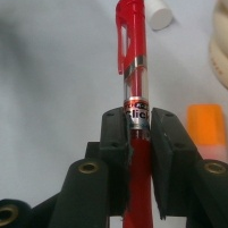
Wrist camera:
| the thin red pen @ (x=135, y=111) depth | 3.5 in |
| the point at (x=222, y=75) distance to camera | 7.5 in |
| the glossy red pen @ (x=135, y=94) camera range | 3.6 in |
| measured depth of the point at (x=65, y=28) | 11.8 in |
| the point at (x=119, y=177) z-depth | 2.9 in |
